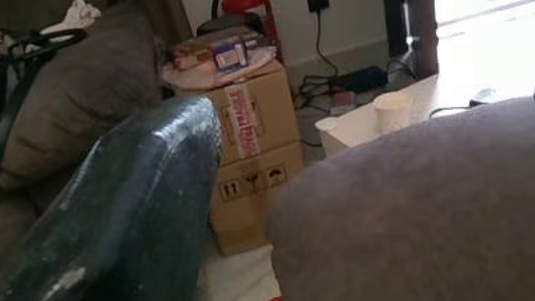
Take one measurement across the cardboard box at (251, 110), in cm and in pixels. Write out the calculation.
Actual span ≈ 15.9 cm
Endpoints: (245, 81), (262, 152)
Span in pixels = √((262 − 245)² + (152 − 81)²) = 73 px
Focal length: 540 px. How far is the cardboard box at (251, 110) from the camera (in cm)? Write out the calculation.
Distance = focal length × actual span ÷ span in pixels = 540 × 15.9 ÷ 73 = 117.6 cm
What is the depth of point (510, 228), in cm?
40.7
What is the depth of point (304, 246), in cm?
43.5
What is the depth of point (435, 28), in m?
1.101
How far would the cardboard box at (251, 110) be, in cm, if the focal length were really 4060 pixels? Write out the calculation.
Distance = focal length × actual span ÷ span in pixels = 4060 × 15.9 ÷ 73 = 884.3 cm
